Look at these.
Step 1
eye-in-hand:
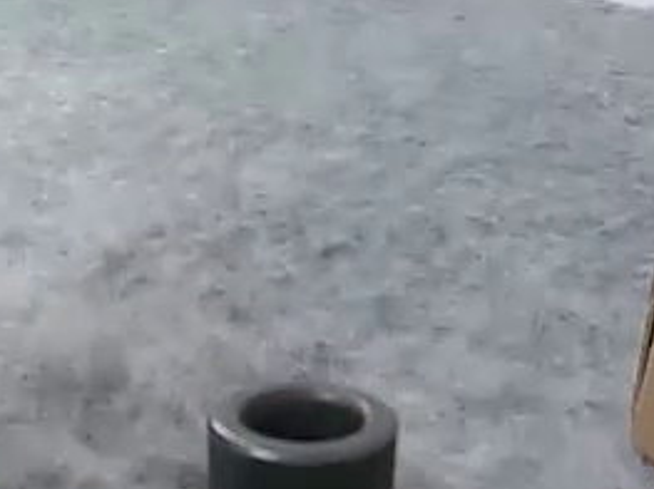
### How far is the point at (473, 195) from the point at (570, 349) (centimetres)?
7.0 cm

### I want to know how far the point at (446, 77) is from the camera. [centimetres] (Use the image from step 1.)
36.1 cm

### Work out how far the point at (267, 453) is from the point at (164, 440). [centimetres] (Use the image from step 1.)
11.1 cm

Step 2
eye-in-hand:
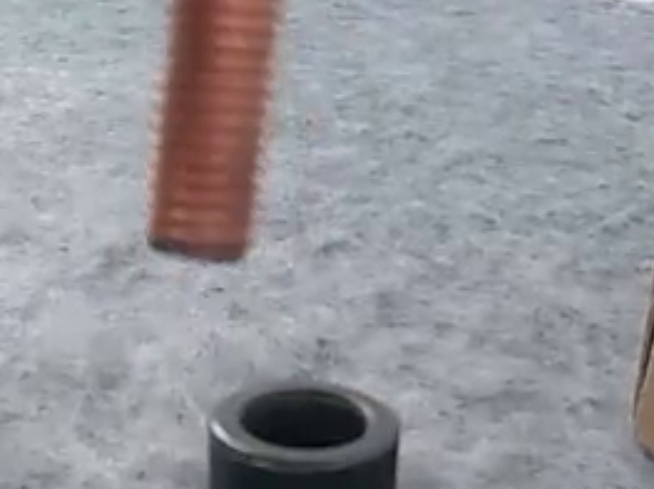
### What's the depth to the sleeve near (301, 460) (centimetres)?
11.2 cm

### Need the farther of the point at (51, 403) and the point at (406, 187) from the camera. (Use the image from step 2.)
The point at (406, 187)

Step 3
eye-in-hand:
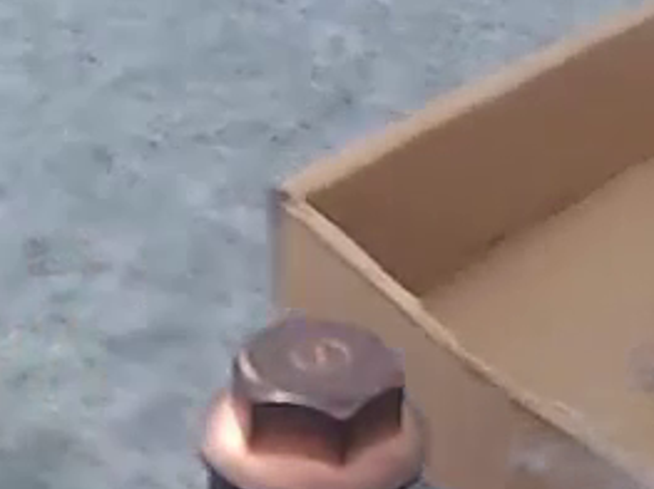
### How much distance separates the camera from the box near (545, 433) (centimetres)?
15.4 cm

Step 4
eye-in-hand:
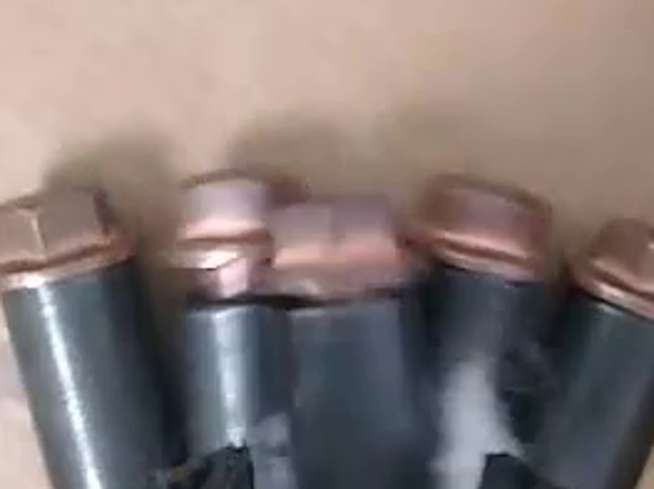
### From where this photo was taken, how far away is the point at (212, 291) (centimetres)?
15.0 cm

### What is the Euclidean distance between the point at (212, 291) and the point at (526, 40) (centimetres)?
5.6 cm

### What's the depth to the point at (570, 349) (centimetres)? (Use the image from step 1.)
23.6 cm

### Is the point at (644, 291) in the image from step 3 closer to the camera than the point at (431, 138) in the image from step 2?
Yes

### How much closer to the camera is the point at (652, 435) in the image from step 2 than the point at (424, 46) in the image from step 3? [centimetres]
11.2 cm

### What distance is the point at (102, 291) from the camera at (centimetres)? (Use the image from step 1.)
25.7 cm

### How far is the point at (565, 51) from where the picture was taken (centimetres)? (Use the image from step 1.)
37.9 cm

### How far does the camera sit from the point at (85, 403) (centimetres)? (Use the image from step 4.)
14.6 cm

